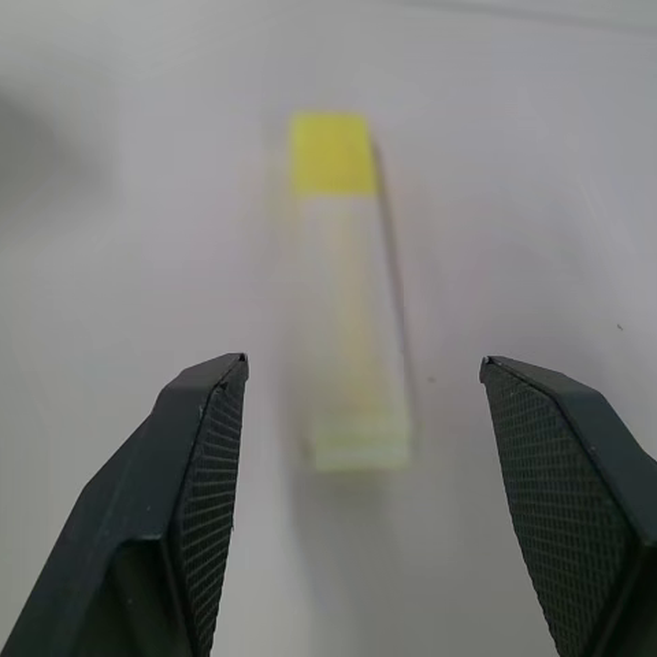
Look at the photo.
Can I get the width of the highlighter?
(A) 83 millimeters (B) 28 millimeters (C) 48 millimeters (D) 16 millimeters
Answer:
B
